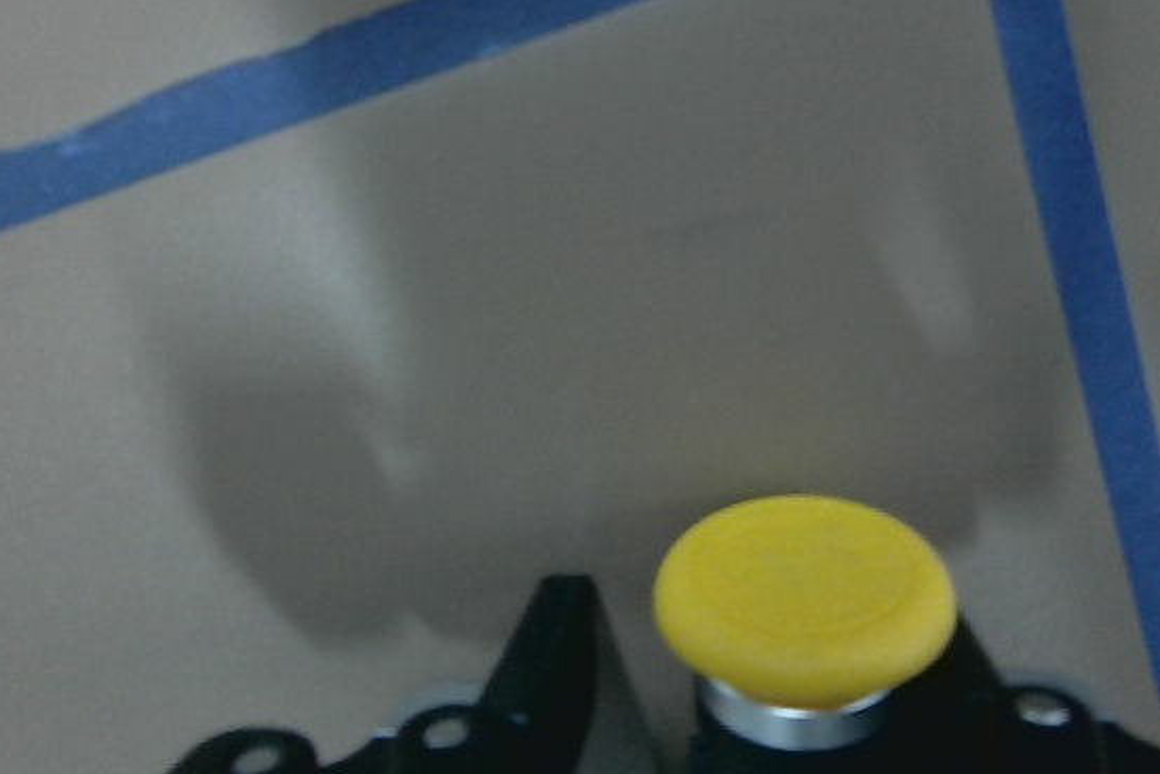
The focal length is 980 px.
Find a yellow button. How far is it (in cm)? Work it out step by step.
Location: (813, 604)
Edges: (654, 602), (954, 602)
Span in pixels = 954 - 654 = 300 px
Real span ≈ 3.9 cm
Depth = focal length · real span / span in pixels = 980 · 3.9 / 300 = 12.7 cm
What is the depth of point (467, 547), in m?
0.15
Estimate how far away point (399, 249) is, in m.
0.14
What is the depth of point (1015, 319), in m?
0.15
